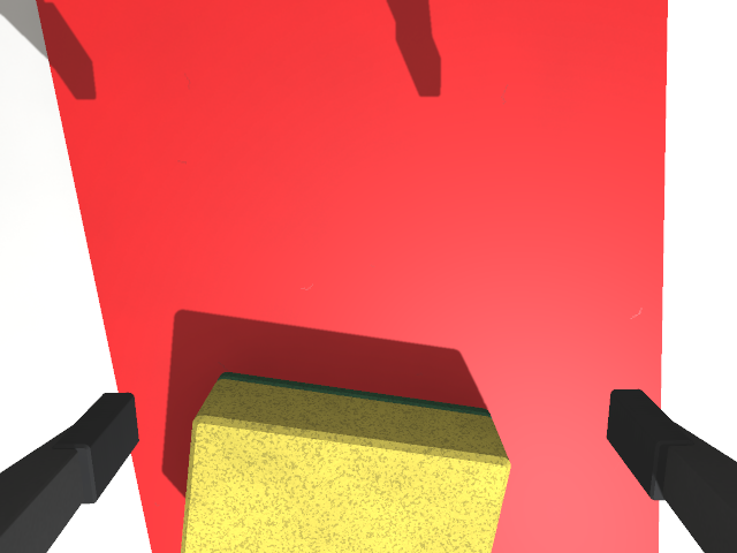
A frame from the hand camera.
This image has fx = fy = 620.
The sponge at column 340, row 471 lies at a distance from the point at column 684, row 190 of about 16.1 centimetres.
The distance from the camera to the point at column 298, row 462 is 21.1 centimetres.
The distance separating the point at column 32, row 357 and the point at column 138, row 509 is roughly 7.7 centimetres.
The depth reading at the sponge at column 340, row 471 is 21.1 centimetres.
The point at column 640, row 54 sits 21.7 centimetres from the camera.
